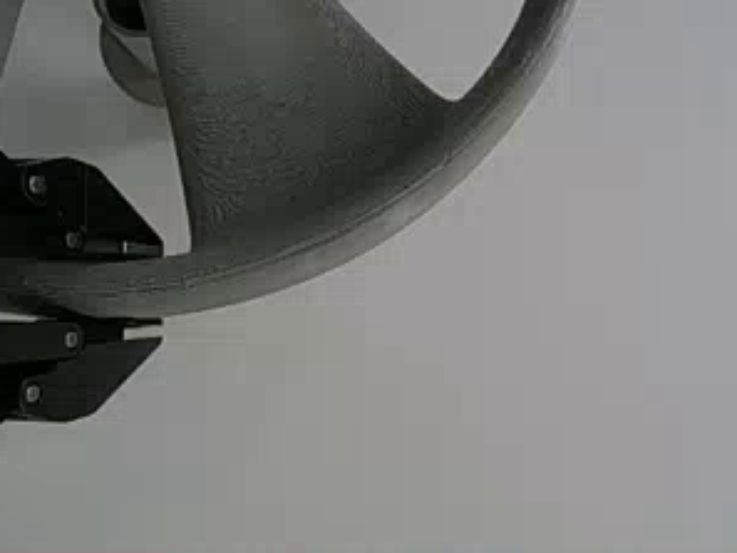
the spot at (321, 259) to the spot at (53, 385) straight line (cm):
6.5
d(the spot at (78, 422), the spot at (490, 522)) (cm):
26.7
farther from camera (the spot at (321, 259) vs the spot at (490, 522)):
spot at (490, 522)
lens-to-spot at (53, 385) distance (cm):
11.5
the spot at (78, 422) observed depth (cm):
33.0
